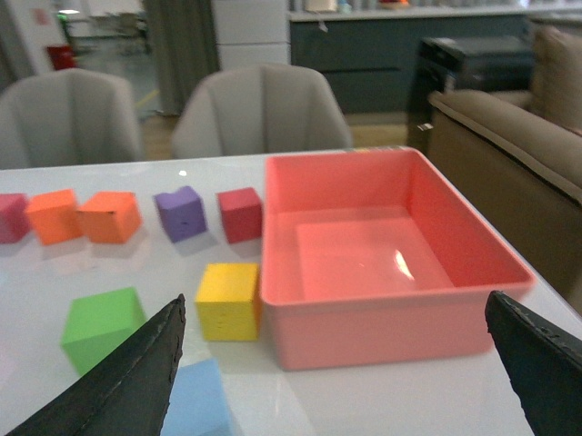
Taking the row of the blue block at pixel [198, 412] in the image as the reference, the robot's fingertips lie above it.
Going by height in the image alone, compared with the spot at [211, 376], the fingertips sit higher.
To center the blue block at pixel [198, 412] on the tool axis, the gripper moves 0.080 m left and 0.198 m down.
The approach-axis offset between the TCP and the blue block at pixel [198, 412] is 0.091 m.
